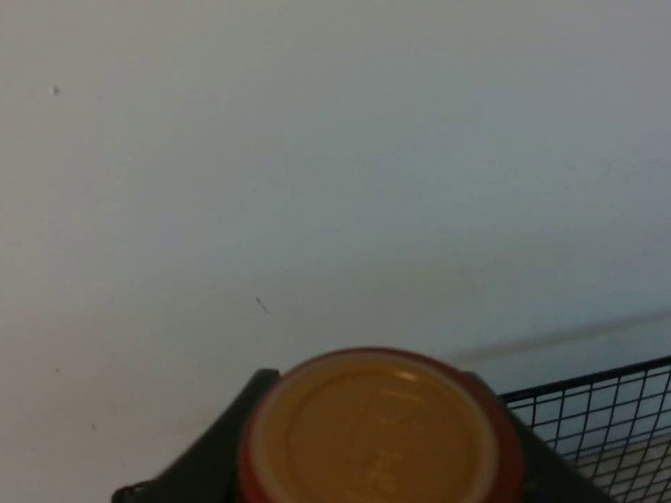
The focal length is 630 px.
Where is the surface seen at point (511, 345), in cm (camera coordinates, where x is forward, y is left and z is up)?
(38.1, -10.7, -5.7)

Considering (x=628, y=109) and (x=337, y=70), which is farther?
(x=628, y=109)

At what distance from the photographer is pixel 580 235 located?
13.51 inches

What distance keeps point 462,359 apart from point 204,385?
152mm

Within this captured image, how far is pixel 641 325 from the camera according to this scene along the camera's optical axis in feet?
1.318

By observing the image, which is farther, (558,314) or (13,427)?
(558,314)

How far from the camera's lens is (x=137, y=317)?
30.4 cm

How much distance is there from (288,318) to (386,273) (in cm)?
5.6

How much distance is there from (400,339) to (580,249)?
112 millimetres

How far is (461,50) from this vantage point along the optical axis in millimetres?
267

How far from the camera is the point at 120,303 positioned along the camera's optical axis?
29.7 cm

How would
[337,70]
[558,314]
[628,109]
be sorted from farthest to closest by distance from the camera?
1. [558,314]
2. [628,109]
3. [337,70]

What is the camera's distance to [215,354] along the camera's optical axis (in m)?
0.328

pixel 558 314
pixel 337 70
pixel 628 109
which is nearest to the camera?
pixel 337 70

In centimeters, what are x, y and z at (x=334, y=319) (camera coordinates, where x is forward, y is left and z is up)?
(33.4, 0.1, -3.6)

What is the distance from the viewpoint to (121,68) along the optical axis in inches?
9.47

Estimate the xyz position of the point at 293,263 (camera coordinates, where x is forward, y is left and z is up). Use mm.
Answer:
(308, 21, -6)

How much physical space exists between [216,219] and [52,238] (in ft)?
0.223

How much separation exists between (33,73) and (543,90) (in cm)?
21.1

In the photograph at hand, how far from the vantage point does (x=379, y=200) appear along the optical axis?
0.300 m

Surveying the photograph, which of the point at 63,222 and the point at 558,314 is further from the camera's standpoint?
the point at 558,314

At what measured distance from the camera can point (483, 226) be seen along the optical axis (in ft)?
1.060

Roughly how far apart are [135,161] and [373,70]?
10.5 cm
